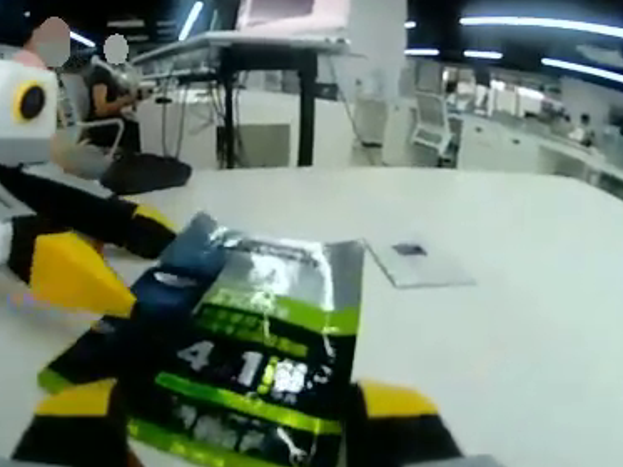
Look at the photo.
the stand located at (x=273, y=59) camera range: 52.6 cm
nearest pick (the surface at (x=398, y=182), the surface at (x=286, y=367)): The surface at (x=286, y=367)
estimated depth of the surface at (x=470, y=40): 458.9 cm
